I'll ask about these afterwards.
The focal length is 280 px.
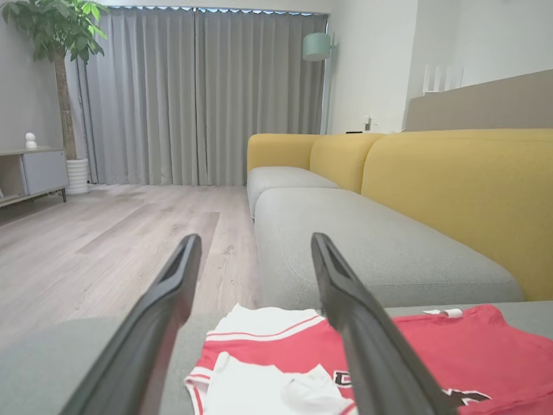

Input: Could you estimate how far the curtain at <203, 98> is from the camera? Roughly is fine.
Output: About 3.4m
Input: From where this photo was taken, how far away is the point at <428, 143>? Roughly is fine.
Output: About 1.1m
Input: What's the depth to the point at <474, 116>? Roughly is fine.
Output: About 1.3m
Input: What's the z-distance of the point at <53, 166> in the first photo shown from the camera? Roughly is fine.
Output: About 2.2m
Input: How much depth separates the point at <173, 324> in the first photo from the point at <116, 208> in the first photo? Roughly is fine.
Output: About 2.2m
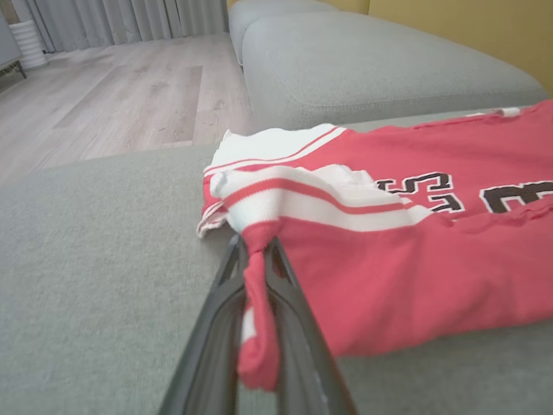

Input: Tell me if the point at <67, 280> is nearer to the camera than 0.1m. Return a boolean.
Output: False
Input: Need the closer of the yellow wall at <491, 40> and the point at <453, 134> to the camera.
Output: The point at <453, 134>
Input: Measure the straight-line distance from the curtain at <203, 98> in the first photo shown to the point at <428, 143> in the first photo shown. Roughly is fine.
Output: About 2.9m
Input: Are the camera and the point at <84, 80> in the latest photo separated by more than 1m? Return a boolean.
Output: True
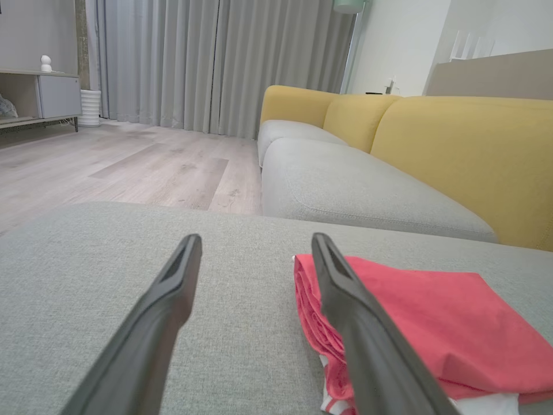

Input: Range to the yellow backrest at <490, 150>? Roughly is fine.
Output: About 0.9m
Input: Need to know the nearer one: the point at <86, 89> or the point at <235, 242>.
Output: The point at <235, 242>
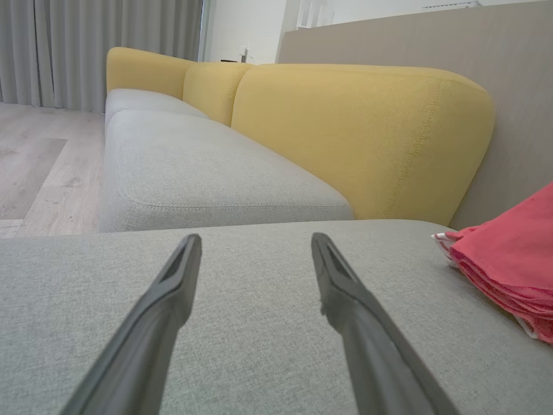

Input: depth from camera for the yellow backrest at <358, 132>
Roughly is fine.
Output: About 0.8m
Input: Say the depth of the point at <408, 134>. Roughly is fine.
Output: About 0.7m
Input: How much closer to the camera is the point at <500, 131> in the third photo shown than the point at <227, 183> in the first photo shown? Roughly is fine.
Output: 2.8m
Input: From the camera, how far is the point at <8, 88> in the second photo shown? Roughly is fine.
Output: About 1.9m
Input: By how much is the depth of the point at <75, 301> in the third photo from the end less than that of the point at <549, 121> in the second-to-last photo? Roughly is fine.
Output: 0.6m
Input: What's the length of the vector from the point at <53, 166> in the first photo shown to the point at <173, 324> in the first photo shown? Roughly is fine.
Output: About 2.9m
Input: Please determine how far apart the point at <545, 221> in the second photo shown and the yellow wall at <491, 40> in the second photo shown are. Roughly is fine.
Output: About 0.8m
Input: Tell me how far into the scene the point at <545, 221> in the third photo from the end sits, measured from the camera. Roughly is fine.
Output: About 0.2m
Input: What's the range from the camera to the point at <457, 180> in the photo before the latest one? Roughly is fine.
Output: About 1.0m
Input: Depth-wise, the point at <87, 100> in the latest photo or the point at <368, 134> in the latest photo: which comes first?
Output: The point at <368, 134> in the latest photo
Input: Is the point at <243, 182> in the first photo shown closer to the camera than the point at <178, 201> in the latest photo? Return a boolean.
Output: False
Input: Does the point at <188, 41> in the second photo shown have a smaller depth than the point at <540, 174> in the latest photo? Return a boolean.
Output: False
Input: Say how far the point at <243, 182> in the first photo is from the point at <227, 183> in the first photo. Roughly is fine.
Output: About 0.2m
